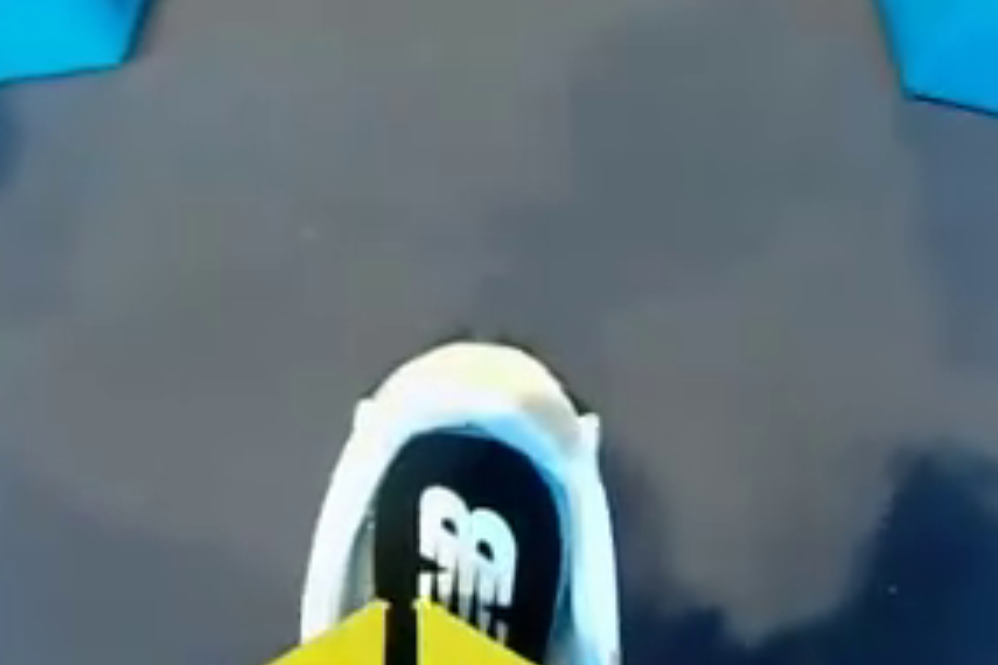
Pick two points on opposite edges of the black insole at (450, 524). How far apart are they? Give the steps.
Real span: about 5.4 cm
Opposite edges: (380, 495), (561, 570)
Apparent span = sqrt((561 - 380)^2 + (570 - 495)^2) = 196 px
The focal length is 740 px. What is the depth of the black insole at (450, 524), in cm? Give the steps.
Depth = focal length * real span / apparent span = 740 * 5.4 / 196 = 20.4 cm
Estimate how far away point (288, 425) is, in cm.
30.0
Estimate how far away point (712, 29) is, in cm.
32.1
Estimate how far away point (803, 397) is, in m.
0.279
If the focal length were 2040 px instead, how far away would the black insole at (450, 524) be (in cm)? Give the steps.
Depth = focal length * real span / apparent span = 2040 * 5.4 / 196 = 56.2 cm
